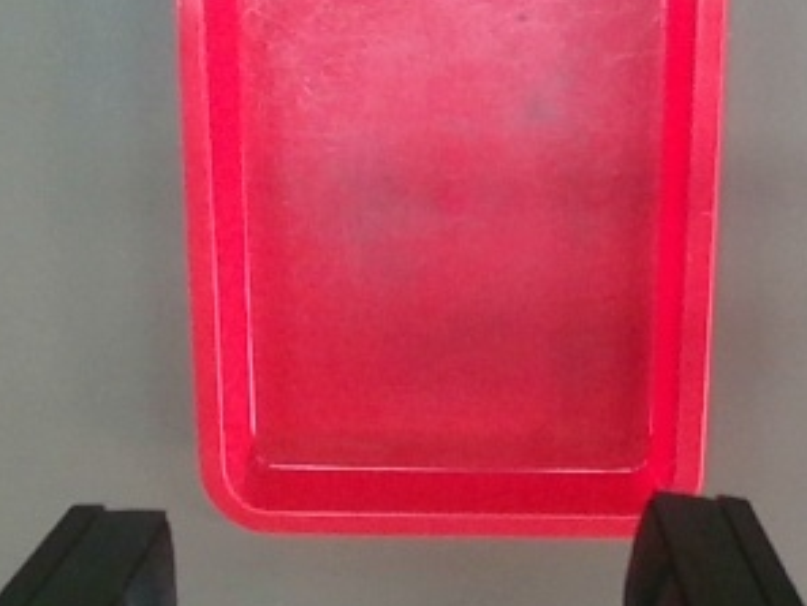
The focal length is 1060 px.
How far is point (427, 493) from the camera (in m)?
0.57
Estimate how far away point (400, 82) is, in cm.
54.2
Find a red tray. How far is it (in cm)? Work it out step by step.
Location: (455, 91)
Opposite edges: (188, 211), (713, 211)
Size in pixels = 713 - 188 = 525 px
True size ≈ 26.3 cm
Distance = focal length × true size / size in pixels = 1060 × 26.3 / 525 = 53.1 cm
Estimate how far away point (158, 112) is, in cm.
54.9
